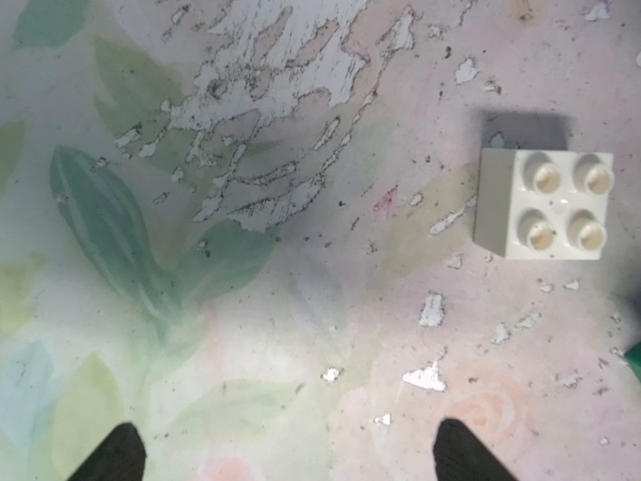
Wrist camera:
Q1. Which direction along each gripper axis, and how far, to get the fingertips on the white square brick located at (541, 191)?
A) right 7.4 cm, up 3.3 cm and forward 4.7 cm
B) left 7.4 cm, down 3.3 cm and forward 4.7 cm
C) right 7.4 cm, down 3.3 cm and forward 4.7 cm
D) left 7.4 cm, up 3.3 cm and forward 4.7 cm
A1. A

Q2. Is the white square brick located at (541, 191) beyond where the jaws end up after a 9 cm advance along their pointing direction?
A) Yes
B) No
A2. B

